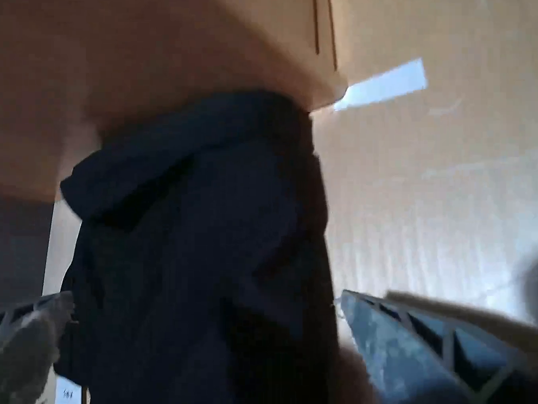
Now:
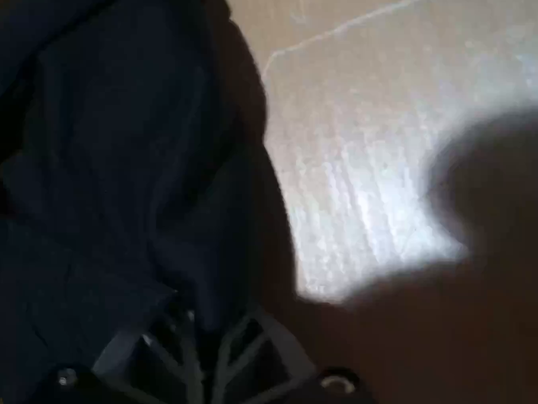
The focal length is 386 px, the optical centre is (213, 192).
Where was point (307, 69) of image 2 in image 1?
[402, 197]
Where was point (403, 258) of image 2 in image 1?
hidden
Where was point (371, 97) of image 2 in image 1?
[446, 227]
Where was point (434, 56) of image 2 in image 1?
[493, 207]
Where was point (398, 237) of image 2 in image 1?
hidden
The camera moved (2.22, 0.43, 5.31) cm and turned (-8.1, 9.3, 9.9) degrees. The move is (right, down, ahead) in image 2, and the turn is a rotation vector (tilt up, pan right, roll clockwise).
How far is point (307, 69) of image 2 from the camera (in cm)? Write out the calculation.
Match in image 1: (402, 197)
Lens distortion: small
With the camera's turn undone = (402, 197) rotated by (8.1, -9.3, -9.9) degrees = (325, 118)
Disparity in y = 118 - 69 = 49 px
Pixels from centre = 118 - 192 = -74 px
Depth = (focal length * move down - pixels from centre * move ahead) / disparity = (386 * 0.43 - (-74) * 5.31) / 49 = (165.98 - (-392.94)) / 49 = 558.92 / 49 = 11.4 cm
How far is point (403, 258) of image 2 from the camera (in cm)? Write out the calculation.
Match in image 1: hidden, so can't triangulate
Estimated depth ≈ 9.6 cm
